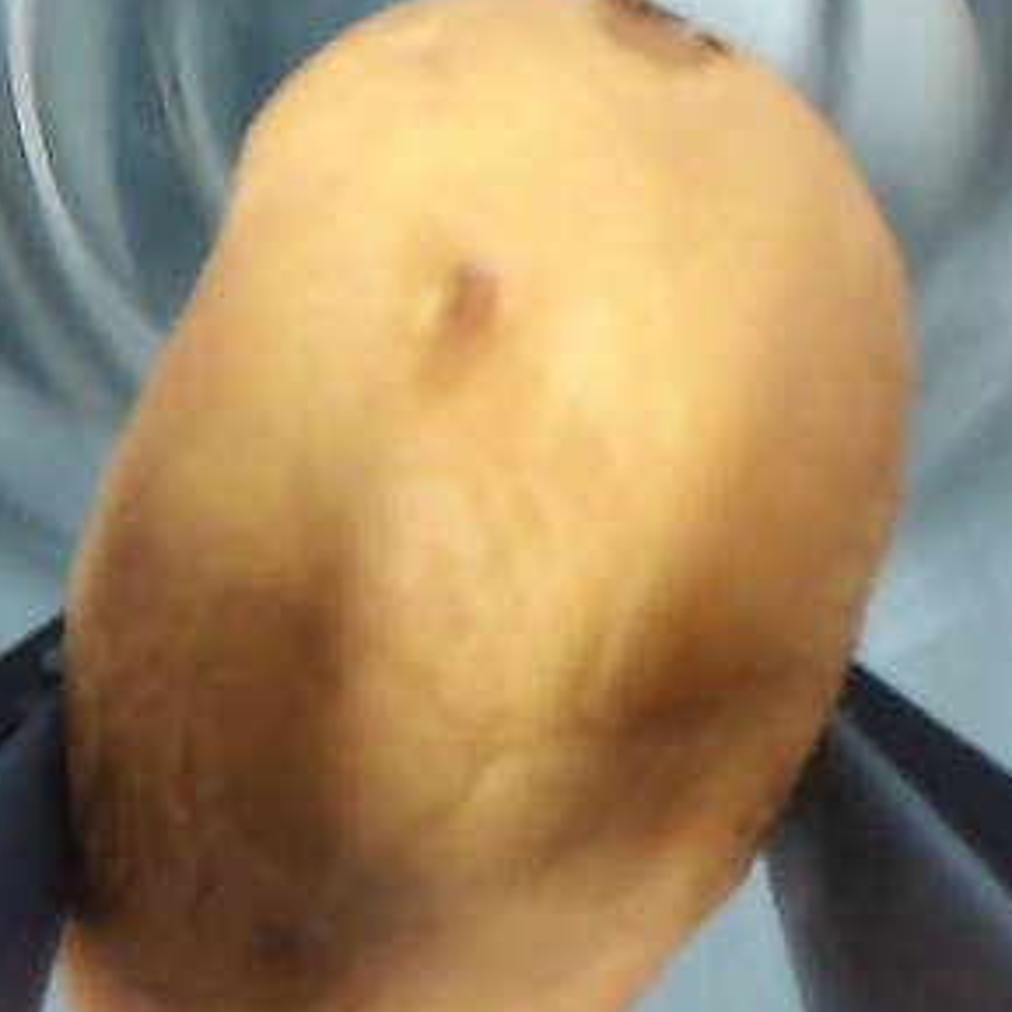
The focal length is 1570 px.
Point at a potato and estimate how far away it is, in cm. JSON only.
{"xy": [484, 544], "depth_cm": 8.3}
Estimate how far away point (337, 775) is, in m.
0.088
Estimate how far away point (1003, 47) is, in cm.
25.8
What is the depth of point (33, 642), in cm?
12.0
